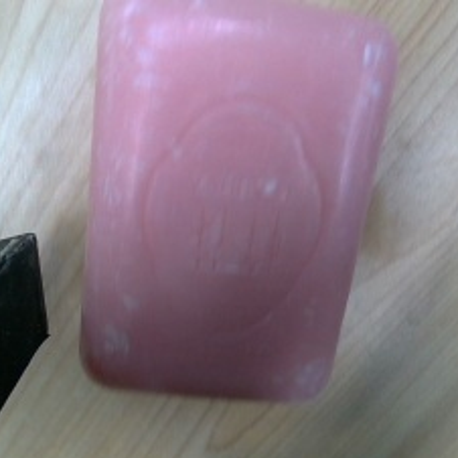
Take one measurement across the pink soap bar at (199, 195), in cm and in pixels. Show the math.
Physical span ≈ 5.2 cm
Opposite edges: (90, 189), (368, 206)
Apparent span = sqrt((368 - 90)^2 + (206 - 189)^2) = 279 px
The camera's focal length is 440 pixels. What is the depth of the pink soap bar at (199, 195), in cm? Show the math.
Distance = focal length * physical span / apparent span = 440 * 5.2 / 279 = 8.2 cm
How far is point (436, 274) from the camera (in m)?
0.117
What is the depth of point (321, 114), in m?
0.076
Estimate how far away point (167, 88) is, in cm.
7.3
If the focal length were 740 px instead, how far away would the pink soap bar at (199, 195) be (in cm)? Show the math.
Distance = focal length * physical span / apparent span = 740 * 5.2 / 279 = 13.8 cm
